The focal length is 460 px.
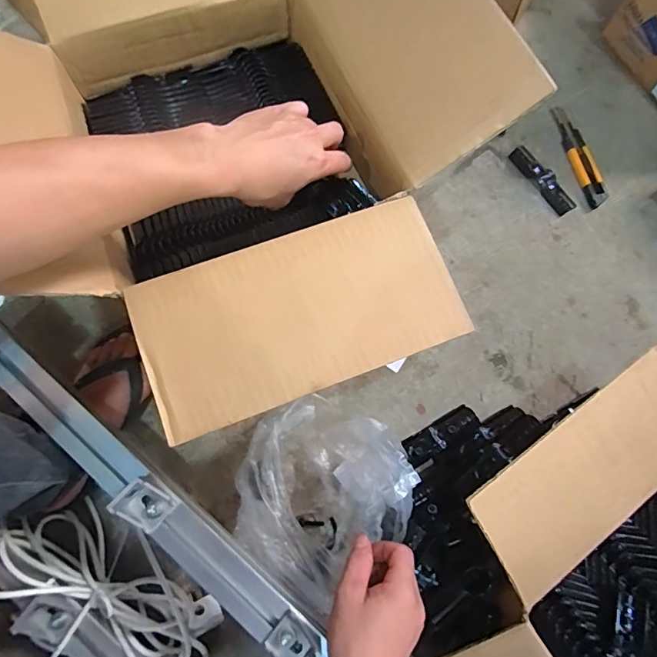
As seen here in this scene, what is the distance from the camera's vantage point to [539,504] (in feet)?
1.410

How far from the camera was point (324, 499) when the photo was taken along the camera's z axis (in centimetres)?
58.3

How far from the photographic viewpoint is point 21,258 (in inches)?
11.21

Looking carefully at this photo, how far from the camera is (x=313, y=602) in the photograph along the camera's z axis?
506mm

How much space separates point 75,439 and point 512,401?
1.755 feet

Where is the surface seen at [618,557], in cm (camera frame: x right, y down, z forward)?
(32.1, 25.2, 51.3)

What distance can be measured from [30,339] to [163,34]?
1.428 feet

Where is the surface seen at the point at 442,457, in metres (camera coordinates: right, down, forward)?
(0.145, 0.163, 0.589)

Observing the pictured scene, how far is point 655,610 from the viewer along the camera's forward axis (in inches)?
19.66

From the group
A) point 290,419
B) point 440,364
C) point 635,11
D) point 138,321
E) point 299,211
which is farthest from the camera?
point 635,11

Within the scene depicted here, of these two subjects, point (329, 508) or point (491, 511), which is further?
point (329, 508)

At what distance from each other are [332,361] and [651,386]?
328mm

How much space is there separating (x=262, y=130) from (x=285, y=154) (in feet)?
0.086

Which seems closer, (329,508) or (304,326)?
(304,326)

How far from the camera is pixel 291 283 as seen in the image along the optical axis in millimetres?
387

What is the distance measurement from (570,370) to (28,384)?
66.8cm

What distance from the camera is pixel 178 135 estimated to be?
33.9 cm

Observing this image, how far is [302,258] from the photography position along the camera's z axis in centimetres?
39.3

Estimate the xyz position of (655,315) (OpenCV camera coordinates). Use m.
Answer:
(0.486, -0.020, 0.684)

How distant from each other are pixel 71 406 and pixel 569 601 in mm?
563

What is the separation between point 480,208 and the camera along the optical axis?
0.722 metres

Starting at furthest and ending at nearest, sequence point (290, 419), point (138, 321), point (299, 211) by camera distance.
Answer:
point (290, 419), point (299, 211), point (138, 321)

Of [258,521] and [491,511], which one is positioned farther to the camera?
[258,521]
